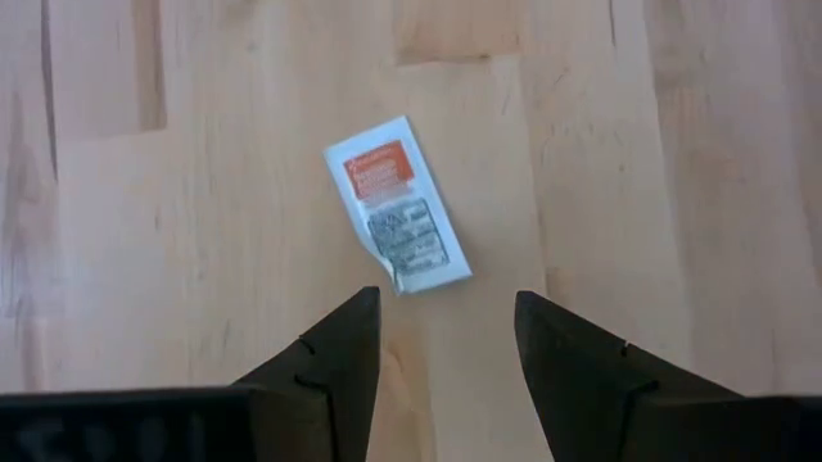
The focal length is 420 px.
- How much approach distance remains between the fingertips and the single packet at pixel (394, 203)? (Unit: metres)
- About 0.045 m along the axis.
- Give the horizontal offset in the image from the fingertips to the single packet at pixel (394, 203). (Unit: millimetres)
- About 17 mm to the left.
